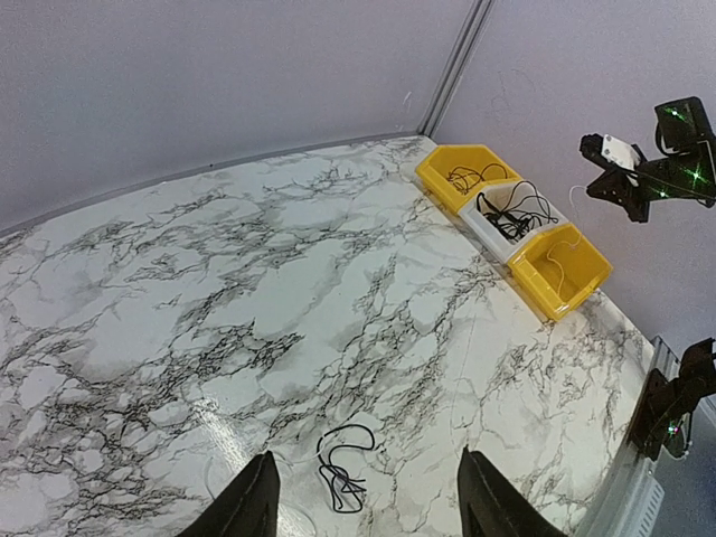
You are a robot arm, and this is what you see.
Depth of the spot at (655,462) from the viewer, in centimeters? 41.1 cm
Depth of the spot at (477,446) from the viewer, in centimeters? 37.2 cm
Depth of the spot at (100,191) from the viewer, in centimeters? 45.4 cm
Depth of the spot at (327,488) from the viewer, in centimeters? 30.4 cm
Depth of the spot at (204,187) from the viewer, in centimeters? 51.5 cm
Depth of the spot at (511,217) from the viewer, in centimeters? 65.4 cm
